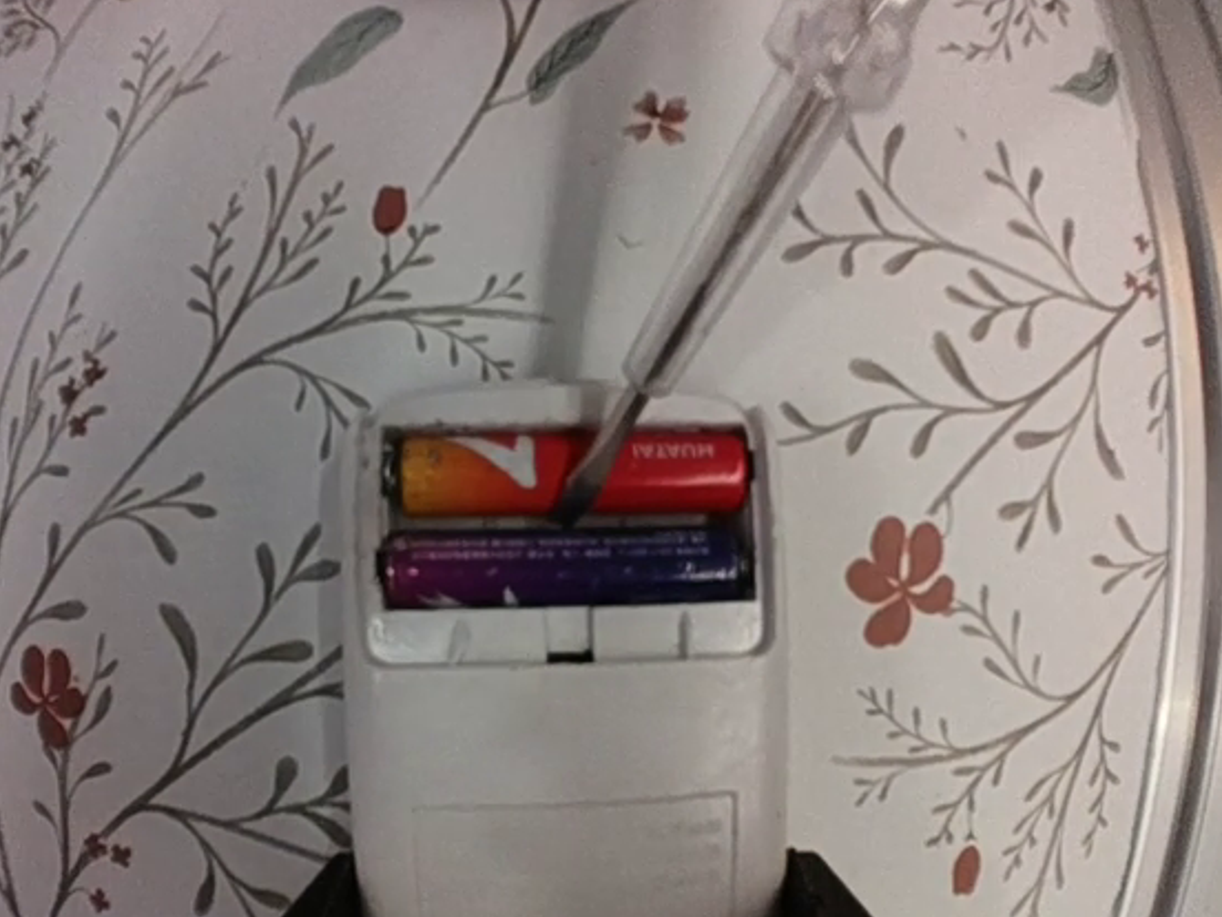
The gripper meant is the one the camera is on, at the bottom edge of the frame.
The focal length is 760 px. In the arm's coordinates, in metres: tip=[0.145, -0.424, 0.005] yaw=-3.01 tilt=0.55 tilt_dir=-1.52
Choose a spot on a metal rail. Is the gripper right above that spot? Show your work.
Metal rail: pixel (1220, 521)
Going straight down, the gripper lands at: (575, 892)
Error right in the image ~ 0.124 m
Error up in the image ~ 0.049 m
Image right, in the arm's axes = (cos(yaw), sin(yaw)) = (cos(-3.01), sin(-3.01)) = (-0.991, -0.131)
Image up, in the arm's axes = (-sin(yaw), cos(yaw)) = (0.131, -0.991)
Move = error right * image right + error up * image up = 0.124 * (-0.991, -0.131) + 0.049 * (0.131, -0.991) = (-0.116, -0.065) m
Goal = tip + move = (0.145, -0.424) + (-0.116, -0.065) = (0.029, -0.489) m
Distance to move = sqrt((-0.116)**2 + (-0.065)**2) = 0.133 m
Lined up (within 0.02 m)? 0.133 >= 0.02, so no
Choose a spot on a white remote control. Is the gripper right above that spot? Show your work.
White remote control: pixel (570, 785)
Going straight down, the gripper lands at: (575, 892)
Error right in the image ~ -0.002 m
Error up in the image ~ 0.018 m
Image right, in the arm's axes = (cos(yaw), sin(yaw)) = (cos(-3.01), sin(-3.01)) = (-0.991, -0.131)
Image up, in the arm's axes = (-sin(yaw), cos(yaw)) = (0.131, -0.991)
Move = error right * image right + error up * image up = -0.002 * (-0.991, -0.131) + 0.018 * (0.131, -0.991) = (0.004, -0.018) m
Goal = tip + move = (0.145, -0.424) + (0.004, -0.018) = (0.149, -0.442) m
Distance to move = sqrt(0.004**2 + (-0.018)**2) = 0.018 m
Lined up (within 0.02 m)? 0.018 < 0.02, so yes
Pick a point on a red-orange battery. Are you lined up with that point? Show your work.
Red-orange battery: pixel (563, 464)
Going straight down, the gripper lands at: (575, 892)
Error right in the image ~ -0.002 m
Error up in the image ~ 0.057 m
Image right, in the arm's axes = (cos(yaw), sin(yaw)) = (cos(-3.01), sin(-3.01)) = (-0.991, -0.131)
Image up, in the arm's axes = (-sin(yaw), cos(yaw)) = (0.131, -0.991)
Move = error right * image right + error up * image up = -0.002 * (-0.991, -0.131) + 0.057 * (0.131, -0.991) = (0.009, -0.056) m
Goal = tip + move = (0.145, -0.424) + (0.009, -0.056) = (0.154, -0.480) m
Distance to move = sqrt(0.009**2 + (-0.056)**2) = 0.057 m
Lined up (within 0.02 m)? 0.057 >= 0.02, so no
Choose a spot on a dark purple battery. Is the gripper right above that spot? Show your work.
Dark purple battery: pixel (563, 570)
Going straight down, the gripper lands at: (575, 892)
Error right in the image ~ -0.001 m
Error up in the image ~ 0.044 m
Image right, in the arm's axes = (cos(yaw), sin(yaw)) = (cos(-3.01), sin(-3.01)) = (-0.991, -0.131)
Image up, in the arm's axes = (-sin(yaw), cos(yaw)) = (0.131, -0.991)
Move = error right * image right + error up * image up = -0.001 * (-0.991, -0.131) + 0.044 * (0.131, -0.991) = (0.007, -0.043) m
Goal = tip + move = (0.145, -0.424) + (0.007, -0.043) = (0.152, -0.467) m
Distance to move = sqrt(0.007**2 + (-0.043)**2) = 0.044 m
Lined up (within 0.02 m)? 0.044 >= 0.02, so no
